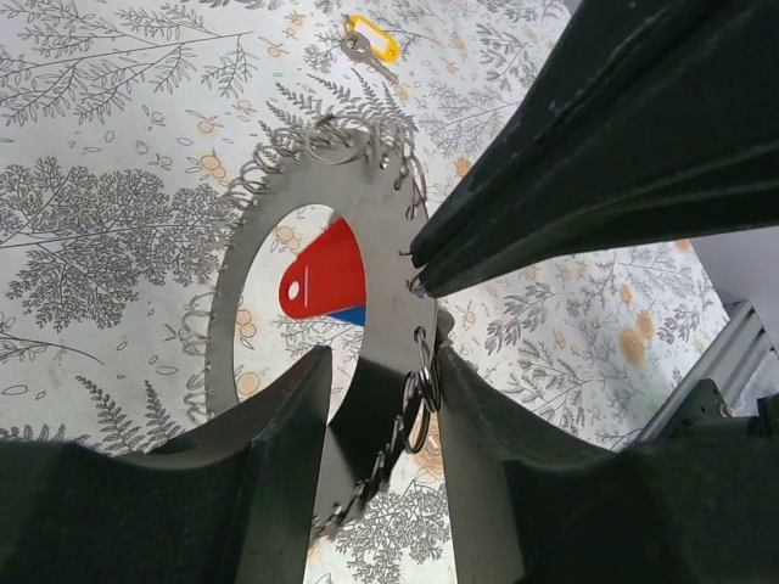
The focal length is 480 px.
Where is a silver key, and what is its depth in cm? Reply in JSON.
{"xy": [356, 45], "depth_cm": 37.2}
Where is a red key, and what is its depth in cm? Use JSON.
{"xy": [323, 282], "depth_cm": 15.0}
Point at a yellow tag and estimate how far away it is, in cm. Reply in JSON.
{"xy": [385, 45], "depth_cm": 39.0}
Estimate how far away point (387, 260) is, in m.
0.13
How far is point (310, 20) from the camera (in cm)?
35.9
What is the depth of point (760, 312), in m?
0.64
